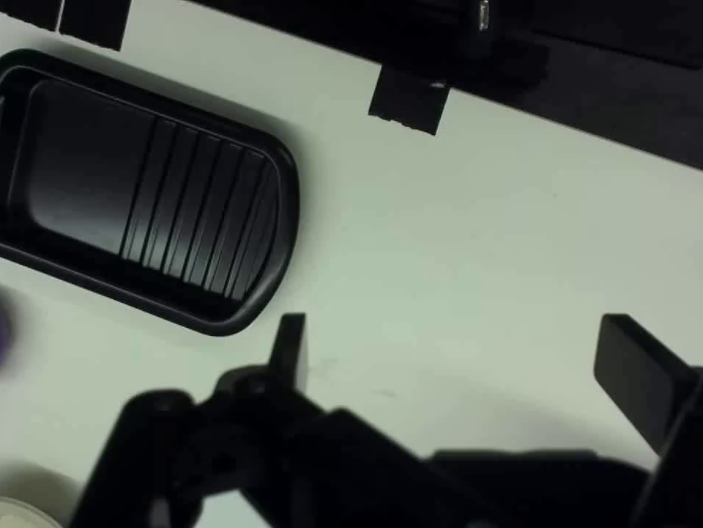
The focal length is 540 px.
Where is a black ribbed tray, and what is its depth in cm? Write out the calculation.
Location: (127, 193)
Edges: (91, 289), (161, 97)
Span in the image = sqrt((161 - 91)**2 + (289 - 97)**2) = 204 px
Physical span ~ 15.1 cm
Depth = focal length * physical span / span in the image = 540 * 15.1 / 204 = 40.0 cm
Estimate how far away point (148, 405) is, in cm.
10.6
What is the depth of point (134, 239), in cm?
41.9
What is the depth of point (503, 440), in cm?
41.6
